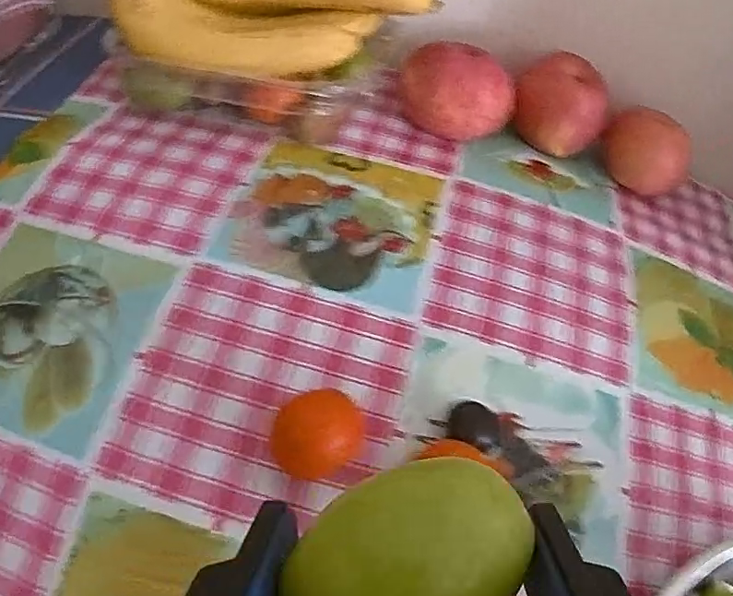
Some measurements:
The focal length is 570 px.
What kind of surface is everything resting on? A table with a patterned cloth
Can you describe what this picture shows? A gripper holds a green fruit above a table with a patterned cloth, where bananas, a small orange fruit and three reddish round fruits are also laid out.
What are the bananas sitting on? The bananas are on top of a clear plastic container with other fruit in it.
The checked tablecloth at [171, 316] and the point at [407, 570]: which of them is farther from the lens? The checked tablecloth is deeper.
